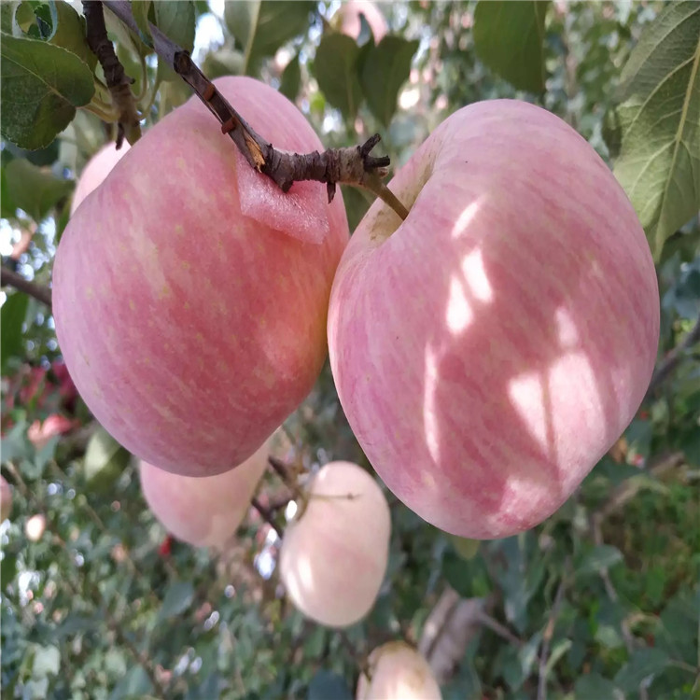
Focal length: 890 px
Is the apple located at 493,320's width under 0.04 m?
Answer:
No
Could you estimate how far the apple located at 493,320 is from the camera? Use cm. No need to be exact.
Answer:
16
